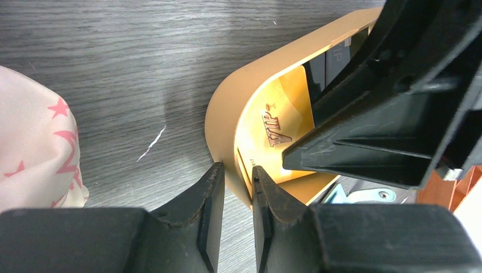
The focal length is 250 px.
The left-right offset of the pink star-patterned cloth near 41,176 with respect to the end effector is 5.9 centimetres left.
